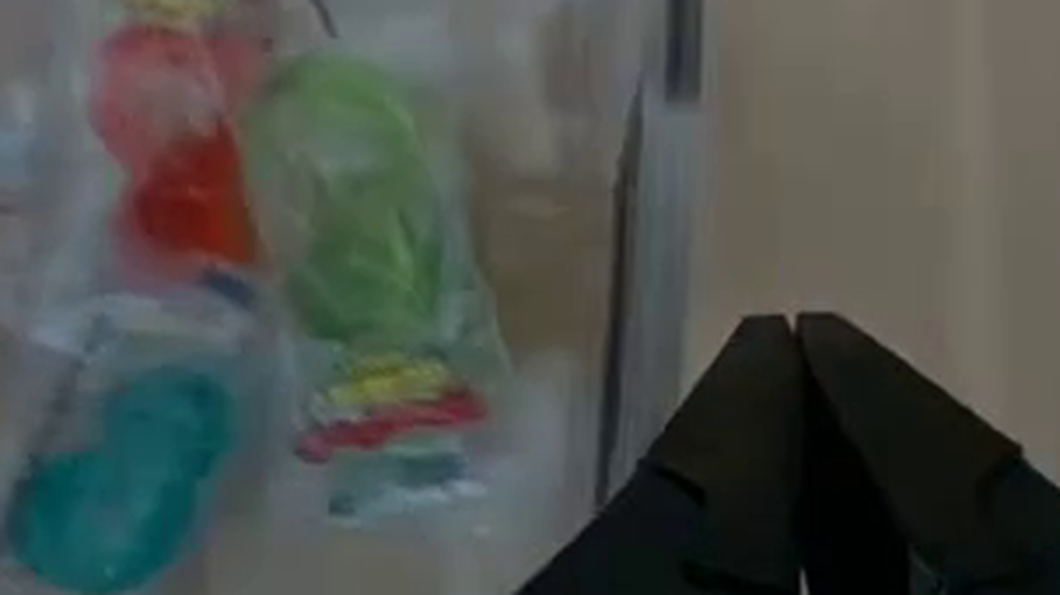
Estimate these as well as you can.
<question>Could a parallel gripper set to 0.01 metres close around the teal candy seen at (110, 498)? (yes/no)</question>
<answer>No.</answer>
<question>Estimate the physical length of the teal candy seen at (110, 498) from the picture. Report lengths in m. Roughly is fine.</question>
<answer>close to 0.05 metres</answer>
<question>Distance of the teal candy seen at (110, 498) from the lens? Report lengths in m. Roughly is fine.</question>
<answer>It's 0.19 metres away.</answer>
